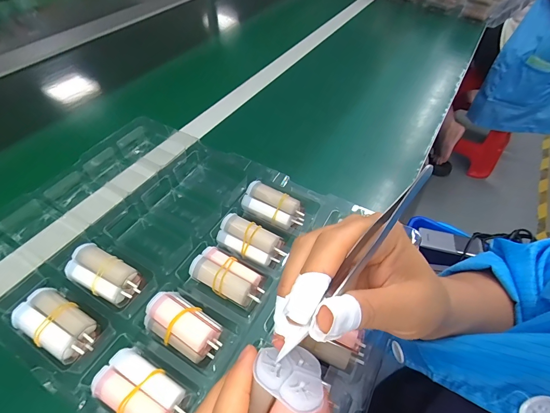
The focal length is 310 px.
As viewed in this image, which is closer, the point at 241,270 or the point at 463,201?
the point at 241,270

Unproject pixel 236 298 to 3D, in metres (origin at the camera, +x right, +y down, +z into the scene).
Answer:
(-0.034, 0.081, 0.274)

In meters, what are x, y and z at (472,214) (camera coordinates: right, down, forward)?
(1.078, 0.044, 1.691)

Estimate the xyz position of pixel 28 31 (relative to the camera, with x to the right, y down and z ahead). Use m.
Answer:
(-0.733, -0.521, 0.923)

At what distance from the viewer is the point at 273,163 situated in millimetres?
1307

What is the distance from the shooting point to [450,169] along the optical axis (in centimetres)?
154.4

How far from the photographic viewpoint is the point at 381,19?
2.954 ft

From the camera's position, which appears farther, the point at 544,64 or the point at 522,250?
the point at 544,64

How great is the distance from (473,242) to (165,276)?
24.19 inches

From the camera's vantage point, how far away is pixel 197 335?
0.252 m

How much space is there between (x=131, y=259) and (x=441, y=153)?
5.084ft

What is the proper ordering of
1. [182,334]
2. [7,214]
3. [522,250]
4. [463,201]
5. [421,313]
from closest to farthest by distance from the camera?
[421,313] → [182,334] → [522,250] → [7,214] → [463,201]

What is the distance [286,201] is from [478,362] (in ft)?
0.685

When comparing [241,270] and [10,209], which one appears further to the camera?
[10,209]

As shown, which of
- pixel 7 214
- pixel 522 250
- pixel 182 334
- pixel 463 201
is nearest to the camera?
pixel 182 334

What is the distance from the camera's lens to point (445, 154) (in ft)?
4.924

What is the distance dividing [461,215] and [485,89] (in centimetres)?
67.0

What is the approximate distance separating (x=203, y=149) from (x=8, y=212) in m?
0.226

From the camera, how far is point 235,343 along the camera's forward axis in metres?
0.274

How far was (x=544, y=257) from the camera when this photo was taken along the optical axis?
0.268 m

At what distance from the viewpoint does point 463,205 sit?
65.69 inches

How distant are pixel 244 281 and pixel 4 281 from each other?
0.800ft

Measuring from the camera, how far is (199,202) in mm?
378
